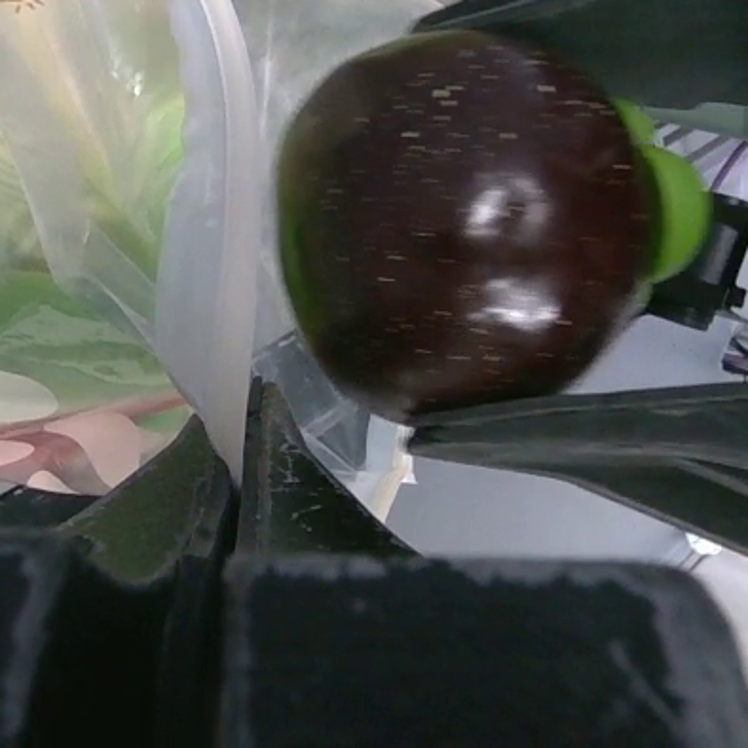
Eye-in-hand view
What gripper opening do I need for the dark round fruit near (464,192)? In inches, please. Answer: ~2.1 in
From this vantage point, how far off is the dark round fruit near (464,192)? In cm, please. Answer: ~10.8 cm
